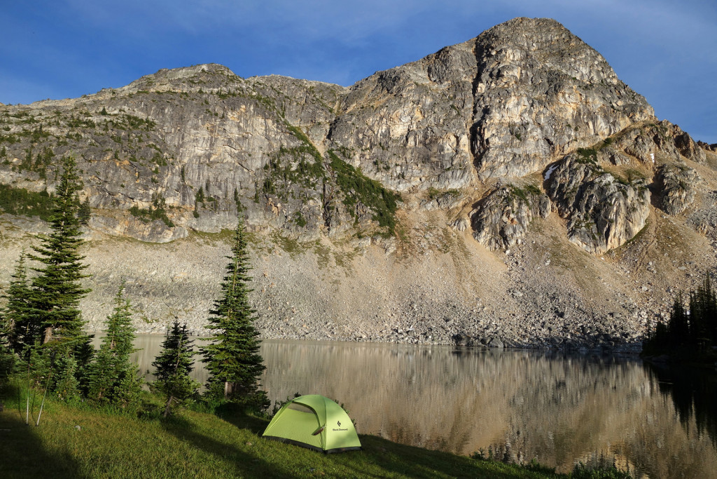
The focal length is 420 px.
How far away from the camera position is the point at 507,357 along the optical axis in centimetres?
5656

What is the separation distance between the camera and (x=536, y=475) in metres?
14.9

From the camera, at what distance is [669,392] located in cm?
3631

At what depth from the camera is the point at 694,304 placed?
6494 centimetres

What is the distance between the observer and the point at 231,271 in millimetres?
24016

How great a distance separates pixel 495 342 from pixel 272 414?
56826mm

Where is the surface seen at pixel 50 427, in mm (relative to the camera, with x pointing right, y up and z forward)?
(-9185, -5588, 12602)

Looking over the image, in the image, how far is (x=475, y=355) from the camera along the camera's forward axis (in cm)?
5762

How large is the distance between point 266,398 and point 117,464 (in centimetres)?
1258

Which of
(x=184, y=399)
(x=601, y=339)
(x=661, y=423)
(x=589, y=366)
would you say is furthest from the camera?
(x=601, y=339)

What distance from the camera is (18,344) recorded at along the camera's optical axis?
22.7 meters

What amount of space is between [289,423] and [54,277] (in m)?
13.4

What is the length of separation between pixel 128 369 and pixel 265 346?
4224 cm

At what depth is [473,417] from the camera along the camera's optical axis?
25.3m

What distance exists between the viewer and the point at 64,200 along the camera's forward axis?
2109 centimetres

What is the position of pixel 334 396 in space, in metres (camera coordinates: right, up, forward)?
(-1.58, -10.28, 27.73)

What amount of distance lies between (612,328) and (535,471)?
69605 millimetres

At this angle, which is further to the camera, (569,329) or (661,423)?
(569,329)

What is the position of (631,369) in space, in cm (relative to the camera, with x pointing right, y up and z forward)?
(3275, -1555, 5081)

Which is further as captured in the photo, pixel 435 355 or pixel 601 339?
pixel 601 339

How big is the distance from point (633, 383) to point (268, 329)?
172 ft

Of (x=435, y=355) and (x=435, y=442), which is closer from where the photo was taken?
(x=435, y=442)

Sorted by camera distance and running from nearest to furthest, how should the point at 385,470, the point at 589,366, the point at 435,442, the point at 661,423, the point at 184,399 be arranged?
the point at 385,470
the point at 184,399
the point at 435,442
the point at 661,423
the point at 589,366
